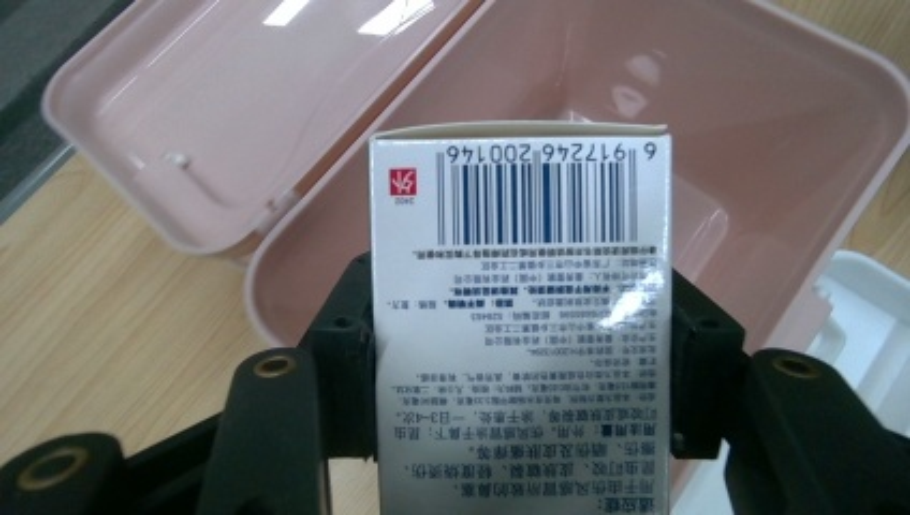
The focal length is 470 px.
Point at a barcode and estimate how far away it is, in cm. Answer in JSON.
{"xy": [537, 200], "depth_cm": 8.0}
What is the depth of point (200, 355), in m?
0.290
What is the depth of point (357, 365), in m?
0.076
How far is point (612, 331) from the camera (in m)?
0.080
